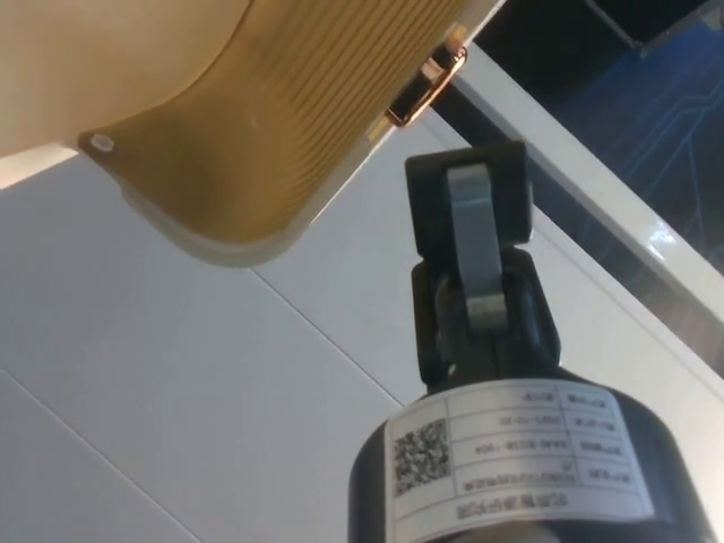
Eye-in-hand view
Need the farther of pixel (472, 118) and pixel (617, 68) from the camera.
Pixel (617, 68) is further.

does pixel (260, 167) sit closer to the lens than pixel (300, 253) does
yes

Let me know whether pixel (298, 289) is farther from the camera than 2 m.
no

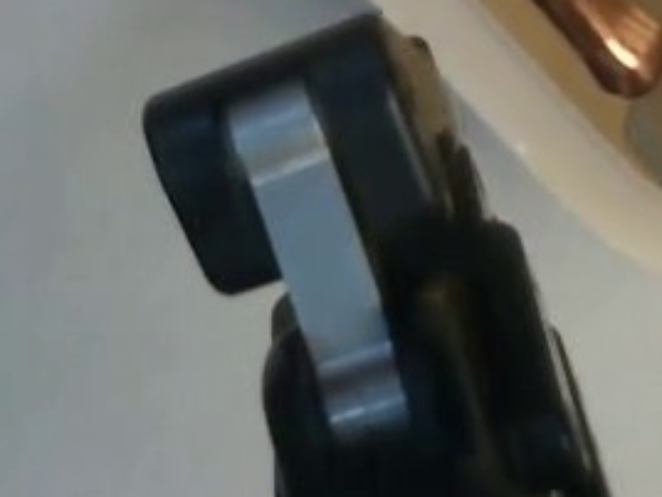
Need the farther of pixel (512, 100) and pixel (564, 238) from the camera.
Pixel (564, 238) is further.

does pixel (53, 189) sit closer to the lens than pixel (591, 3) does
no

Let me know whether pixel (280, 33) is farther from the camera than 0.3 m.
yes

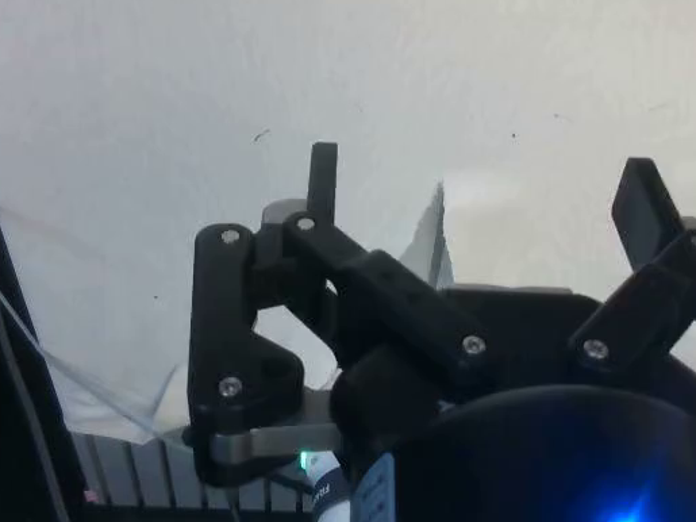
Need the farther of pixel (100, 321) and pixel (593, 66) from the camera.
Pixel (100, 321) is further.

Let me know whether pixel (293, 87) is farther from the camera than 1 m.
no

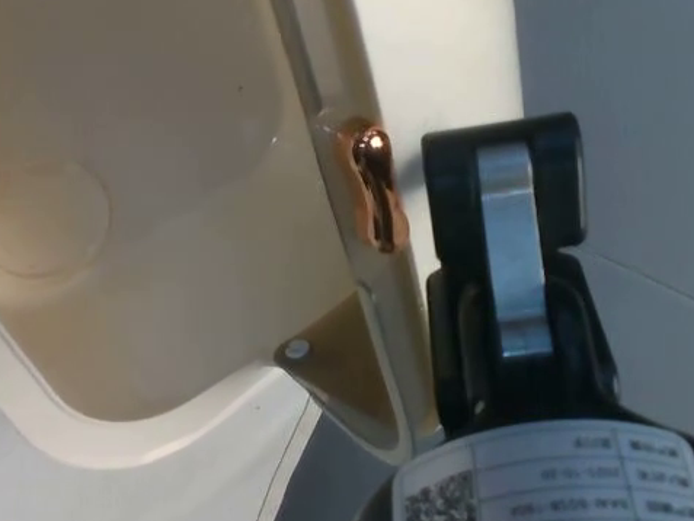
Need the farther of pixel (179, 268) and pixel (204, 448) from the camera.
Pixel (204, 448) is further.

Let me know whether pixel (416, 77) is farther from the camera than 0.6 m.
no

